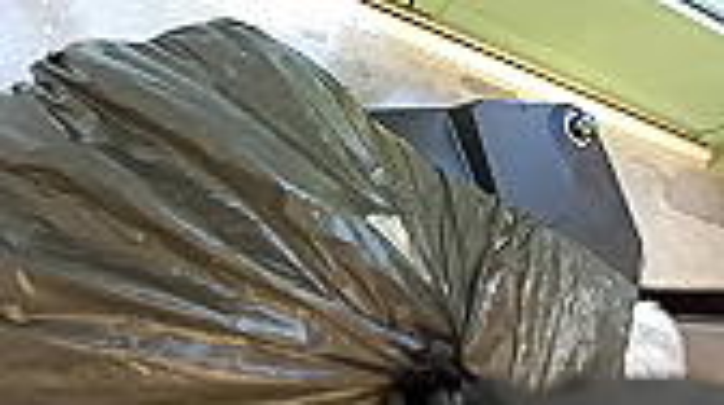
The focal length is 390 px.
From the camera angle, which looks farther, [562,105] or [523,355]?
[562,105]

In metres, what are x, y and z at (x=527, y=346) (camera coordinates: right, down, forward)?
(0.054, 0.047, 0.127)

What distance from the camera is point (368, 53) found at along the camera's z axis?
2.808 feet

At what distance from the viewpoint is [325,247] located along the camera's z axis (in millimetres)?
124

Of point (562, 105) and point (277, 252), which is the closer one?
point (277, 252)

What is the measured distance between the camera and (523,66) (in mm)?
976

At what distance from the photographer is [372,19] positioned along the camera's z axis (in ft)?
2.87

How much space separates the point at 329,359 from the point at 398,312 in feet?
0.09

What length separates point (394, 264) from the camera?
0.409ft

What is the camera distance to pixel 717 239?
45.81 inches

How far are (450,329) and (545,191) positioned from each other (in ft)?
1.64

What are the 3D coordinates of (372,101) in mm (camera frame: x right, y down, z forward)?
(23, -218, 837)

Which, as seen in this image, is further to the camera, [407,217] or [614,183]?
[614,183]

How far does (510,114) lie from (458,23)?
455 mm

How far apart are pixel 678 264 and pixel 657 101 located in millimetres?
477

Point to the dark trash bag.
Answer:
[239,196]

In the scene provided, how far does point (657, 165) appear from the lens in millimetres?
1138

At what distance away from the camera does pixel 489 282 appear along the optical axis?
5.63 inches
